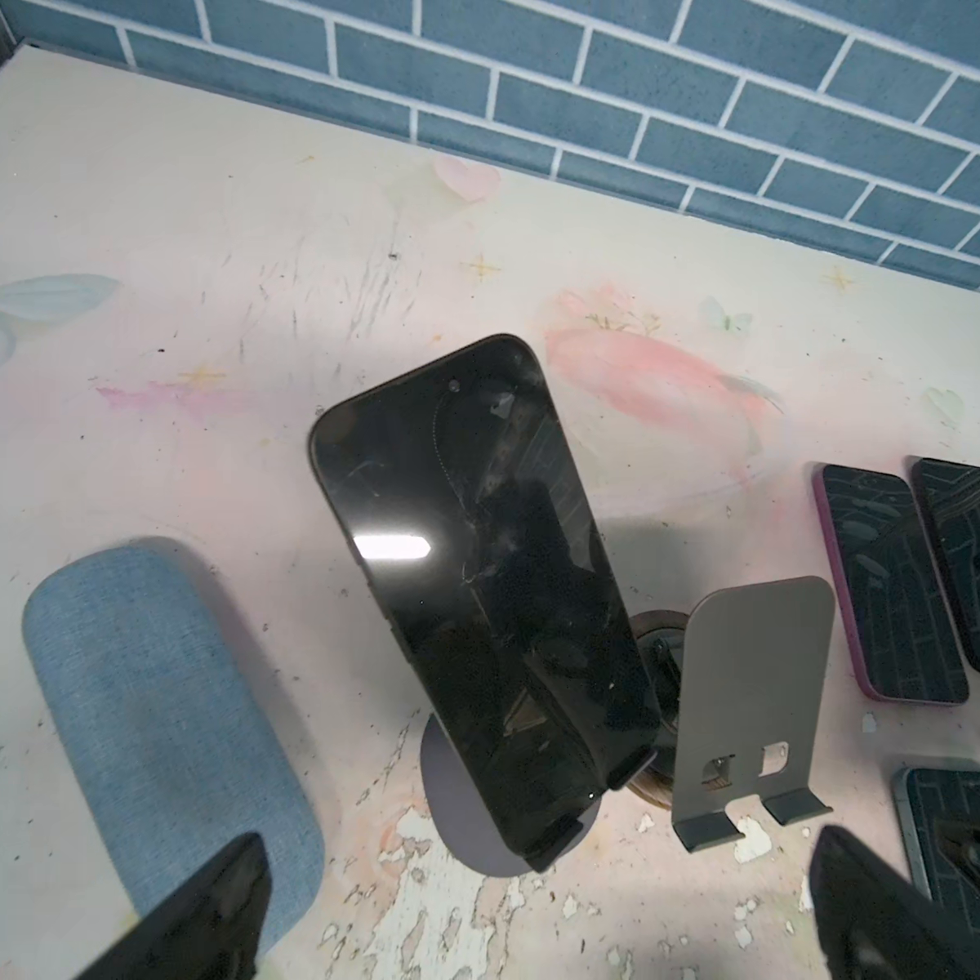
How far to the side of the end effector does the black phone at [445, 471] lie, in inches?
1 to the left
How far to the side of the end effector does the grey stand at [755, 644] lie, in inches?
3 to the right
How far to the side of the end effector does the blue fabric case at [167, 732] lie, in inches?
5 to the left
